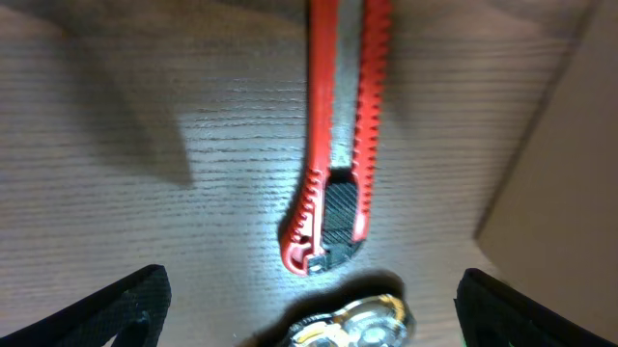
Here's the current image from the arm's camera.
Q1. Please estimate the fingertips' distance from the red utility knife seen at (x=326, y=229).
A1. Approximately 4.2 cm.

